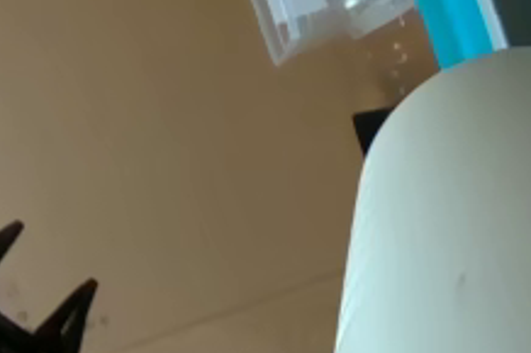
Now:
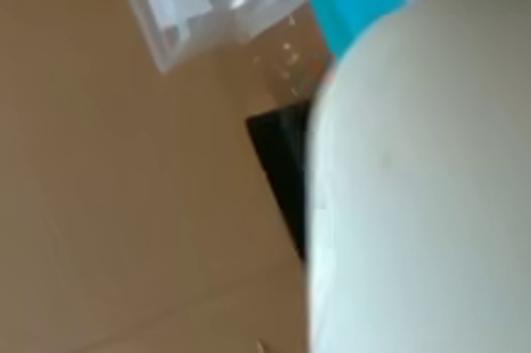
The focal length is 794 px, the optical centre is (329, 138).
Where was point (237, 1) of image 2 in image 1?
[350, 1]
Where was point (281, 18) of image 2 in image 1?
[392, 19]
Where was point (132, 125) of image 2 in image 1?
[246, 113]
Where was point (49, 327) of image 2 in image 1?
[159, 301]
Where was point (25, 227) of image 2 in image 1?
[141, 205]
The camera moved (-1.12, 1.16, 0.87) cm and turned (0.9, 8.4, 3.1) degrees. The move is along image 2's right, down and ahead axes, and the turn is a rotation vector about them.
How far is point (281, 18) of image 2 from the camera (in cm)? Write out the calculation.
In image 1: (392, 19)
Lens distortion: small
Without the rotation = (392, 19) rotated by (-0.9, -8.4, -3.1) degrees = (269, 32)
Shift in y = 32 - 18 = 14 px
Pixels from centre = 32 - 138 = -106 px
Depth = (focal length · move down - pixels from centre · move ahead) / shift = (794 · 1.16 - (-106) · 0.87) / 14 = (921.04 - (-92.22)) / 14 = 1013.26 / 14 = 72.4 cm
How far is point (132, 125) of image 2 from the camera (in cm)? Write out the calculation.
In image 1: (246, 113)
Lens distortion: small
Without the rotation = (246, 113) rotated by (-0.9, -8.4, -3.1) degrees = (125, 133)
Shift in y = 133 - 125 = 8 px, too small to triangulate
Estimated depth ≈ 106.9 cm
